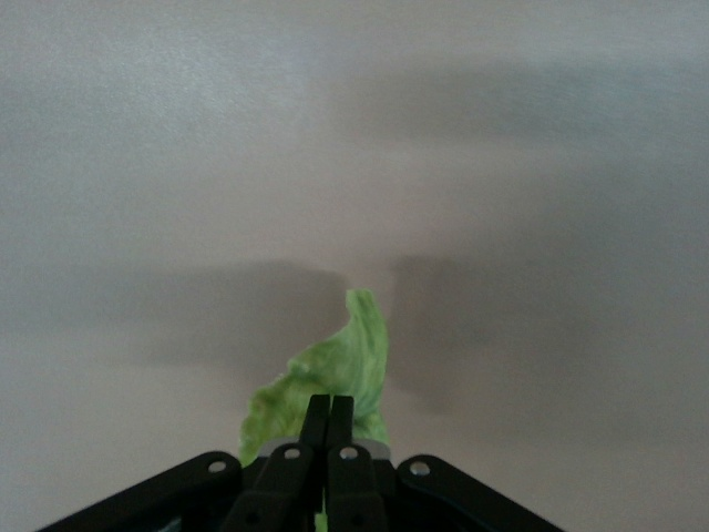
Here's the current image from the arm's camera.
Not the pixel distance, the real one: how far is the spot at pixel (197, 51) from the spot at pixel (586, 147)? Approx. 0.203m.
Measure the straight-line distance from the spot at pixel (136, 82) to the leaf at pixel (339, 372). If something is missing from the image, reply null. Approx. 0.174m.
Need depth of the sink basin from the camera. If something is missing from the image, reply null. null
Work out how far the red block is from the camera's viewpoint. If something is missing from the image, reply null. null
